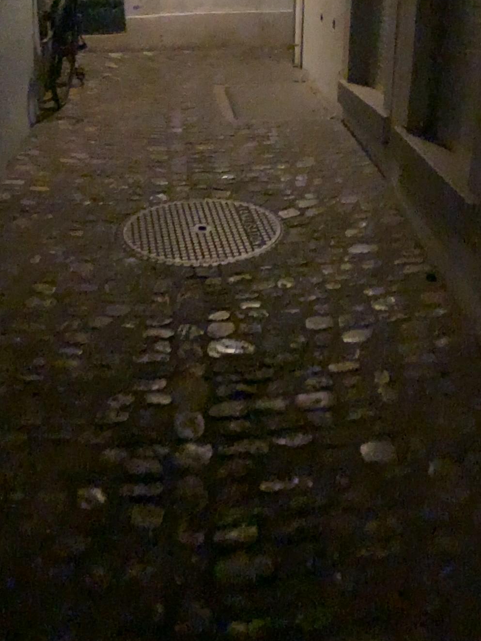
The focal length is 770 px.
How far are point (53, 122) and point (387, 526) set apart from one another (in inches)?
139

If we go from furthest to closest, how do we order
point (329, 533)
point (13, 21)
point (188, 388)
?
point (13, 21), point (188, 388), point (329, 533)

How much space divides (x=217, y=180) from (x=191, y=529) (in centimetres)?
236

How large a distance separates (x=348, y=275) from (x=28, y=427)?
1.31 metres

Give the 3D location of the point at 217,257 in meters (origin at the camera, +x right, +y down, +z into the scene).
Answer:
(-0.09, -0.25, 3.04)

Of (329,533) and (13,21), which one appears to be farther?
(13,21)

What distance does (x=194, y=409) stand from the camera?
2142mm

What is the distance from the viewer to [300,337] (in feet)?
8.09

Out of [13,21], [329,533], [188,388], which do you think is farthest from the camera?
[13,21]

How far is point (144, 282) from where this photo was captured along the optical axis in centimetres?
283

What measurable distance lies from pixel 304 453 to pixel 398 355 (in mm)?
547

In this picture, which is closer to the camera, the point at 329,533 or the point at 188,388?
the point at 329,533

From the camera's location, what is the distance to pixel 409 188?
3.34m

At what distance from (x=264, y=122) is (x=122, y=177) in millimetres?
1206

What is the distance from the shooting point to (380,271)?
2.85m

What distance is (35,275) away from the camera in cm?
284

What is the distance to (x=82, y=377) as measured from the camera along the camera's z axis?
227 cm

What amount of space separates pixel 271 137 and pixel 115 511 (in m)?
3.02

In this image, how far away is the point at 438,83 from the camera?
3065 mm

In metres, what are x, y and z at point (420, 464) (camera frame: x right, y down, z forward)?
(0.44, 0.35, 1.90)

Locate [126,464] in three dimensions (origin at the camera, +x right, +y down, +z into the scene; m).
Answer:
(-0.28, 0.35, 1.94)

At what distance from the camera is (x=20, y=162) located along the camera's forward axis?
385 cm
